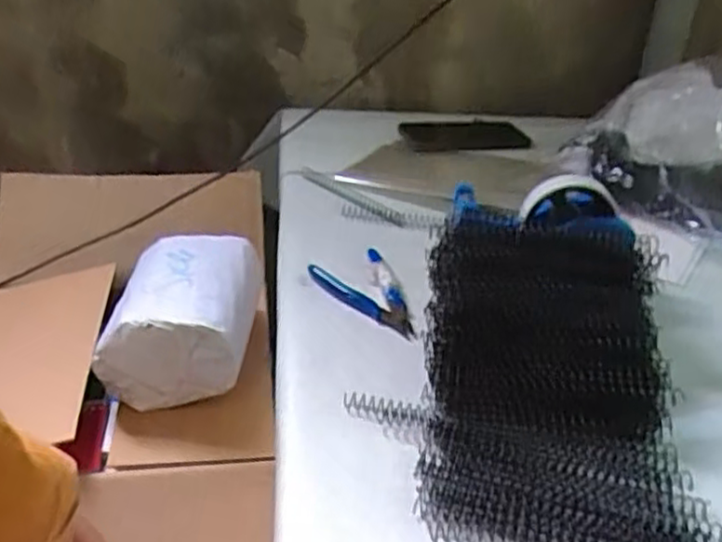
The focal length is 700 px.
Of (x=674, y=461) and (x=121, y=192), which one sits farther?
(x=121, y=192)

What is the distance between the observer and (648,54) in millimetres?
1174

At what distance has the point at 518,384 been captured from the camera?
0.465 metres

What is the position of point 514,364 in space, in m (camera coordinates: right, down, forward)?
(0.104, 0.063, 0.471)

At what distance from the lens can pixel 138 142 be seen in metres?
1.090

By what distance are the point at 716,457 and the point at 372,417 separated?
0.741ft

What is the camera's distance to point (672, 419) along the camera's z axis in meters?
0.454

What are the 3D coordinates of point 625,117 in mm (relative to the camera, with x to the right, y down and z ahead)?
(316, -182, 825)

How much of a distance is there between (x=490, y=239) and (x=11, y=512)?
0.348 m

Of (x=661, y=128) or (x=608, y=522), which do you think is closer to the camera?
(x=608, y=522)

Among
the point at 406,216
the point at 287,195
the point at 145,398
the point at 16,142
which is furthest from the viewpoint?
the point at 16,142

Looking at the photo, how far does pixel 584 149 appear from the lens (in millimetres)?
832

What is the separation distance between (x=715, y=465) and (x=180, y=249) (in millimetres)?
508

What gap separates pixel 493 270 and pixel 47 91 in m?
0.852

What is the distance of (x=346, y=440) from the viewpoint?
458mm

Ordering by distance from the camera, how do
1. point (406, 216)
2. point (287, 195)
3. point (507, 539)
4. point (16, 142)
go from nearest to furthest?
1. point (507, 539)
2. point (406, 216)
3. point (287, 195)
4. point (16, 142)

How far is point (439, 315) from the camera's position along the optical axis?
48.6 cm

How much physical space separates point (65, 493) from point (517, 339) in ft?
0.980

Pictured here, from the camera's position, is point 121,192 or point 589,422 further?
point 121,192

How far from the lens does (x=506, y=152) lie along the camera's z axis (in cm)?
92.6

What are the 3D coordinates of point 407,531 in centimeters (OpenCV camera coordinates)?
(2.6, 14.7, 39.4)

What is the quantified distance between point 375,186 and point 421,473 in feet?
1.348

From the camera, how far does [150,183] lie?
854 millimetres
